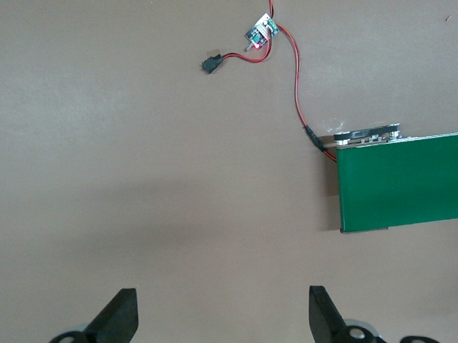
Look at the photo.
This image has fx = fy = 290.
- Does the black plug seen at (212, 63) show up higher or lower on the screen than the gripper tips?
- In the photo, the black plug seen at (212, 63) appears higher than the gripper tips.
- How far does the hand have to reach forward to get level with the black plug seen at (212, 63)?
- In the pointing direction, the distance still to close between the jaws and the black plug seen at (212, 63) is 36.7 cm.
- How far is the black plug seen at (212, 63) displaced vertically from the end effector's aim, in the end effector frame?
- Viewed through the wrist-mounted camera, the black plug seen at (212, 63) is displaced vertically from the gripper's boresight by 24.2 cm up.
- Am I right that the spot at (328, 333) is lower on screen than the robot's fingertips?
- Yes.
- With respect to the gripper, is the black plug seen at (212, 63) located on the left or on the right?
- Measured against the claw, the black plug seen at (212, 63) lies left.
